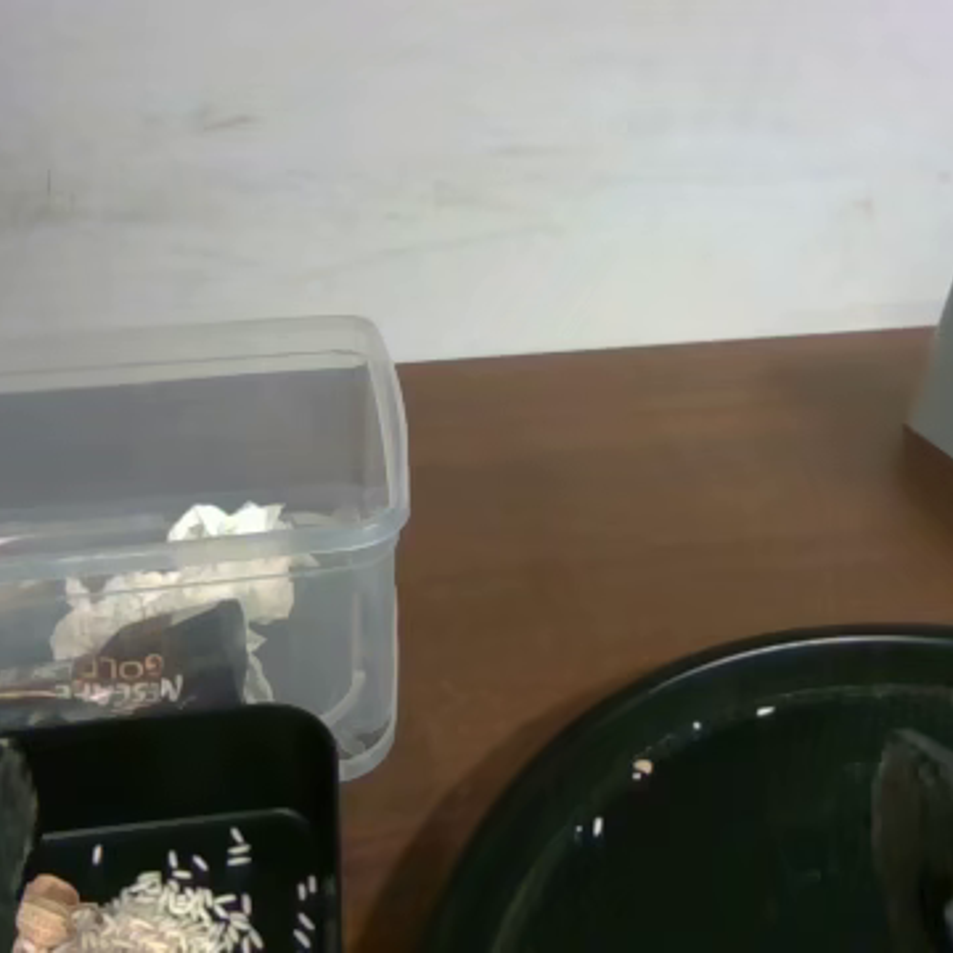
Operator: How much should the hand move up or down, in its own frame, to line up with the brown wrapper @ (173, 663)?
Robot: down 10.7 cm
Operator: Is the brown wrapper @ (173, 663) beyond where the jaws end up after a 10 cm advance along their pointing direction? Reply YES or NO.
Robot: YES
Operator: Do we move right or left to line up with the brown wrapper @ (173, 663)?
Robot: left
